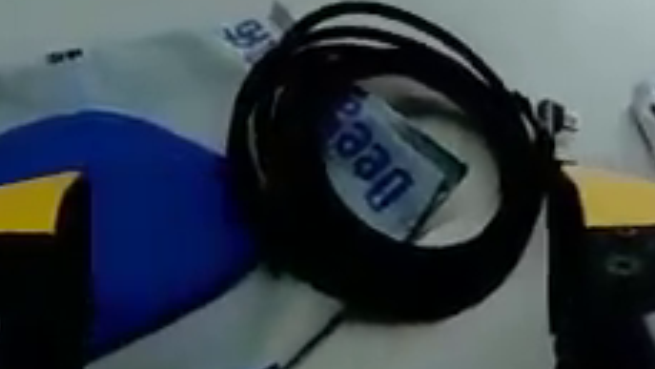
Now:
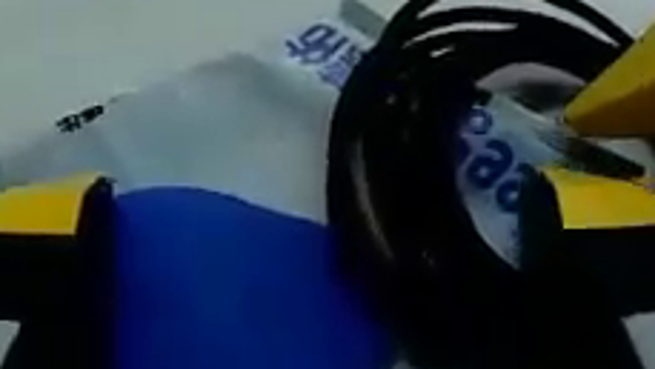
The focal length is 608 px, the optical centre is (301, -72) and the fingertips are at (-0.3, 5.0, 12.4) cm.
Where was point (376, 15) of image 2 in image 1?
[290, 21]
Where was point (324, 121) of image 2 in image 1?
[235, 89]
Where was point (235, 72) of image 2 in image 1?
[184, 45]
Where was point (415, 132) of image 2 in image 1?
[286, 110]
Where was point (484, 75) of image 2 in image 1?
[362, 78]
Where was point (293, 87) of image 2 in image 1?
[224, 61]
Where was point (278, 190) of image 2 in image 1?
[198, 130]
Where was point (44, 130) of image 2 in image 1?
[36, 59]
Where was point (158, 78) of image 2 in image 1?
[127, 38]
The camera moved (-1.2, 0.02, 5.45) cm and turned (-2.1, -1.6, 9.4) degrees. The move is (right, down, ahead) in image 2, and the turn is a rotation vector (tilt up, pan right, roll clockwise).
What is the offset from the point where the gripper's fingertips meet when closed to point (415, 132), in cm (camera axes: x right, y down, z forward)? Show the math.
In image 1: (286, 110)
Lens distortion: too large to triangulate
Estimated depth ≈ 12.7 cm
Right of the camera ≈ 2.5 cm
Down from the camera ≈ 4.5 cm
From the fingertips = (right, down, depth) − fingertips = (2.5, 4.5, 12.7) − (-0.3, 5.0, 12.4) = (2.8, -0.5, 0.3) cm
Would the fingertips close on that exact spot? maybe
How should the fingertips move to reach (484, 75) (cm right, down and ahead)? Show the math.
In image 1: (362, 78)
Lens distortion: too large to triangulate
Estimated depth ≈ 15.2 cm
Right of the camera ≈ 4.8 cm
Down from the camera ≈ 3.9 cm
From the fingertips = (right, down, depth) − fingertips = (4.8, 3.9, 15.2) − (-0.3, 5.0, 12.4) = (5.1, -1.1, 2.8) cm
Would the fingertips close on that exact spot? no
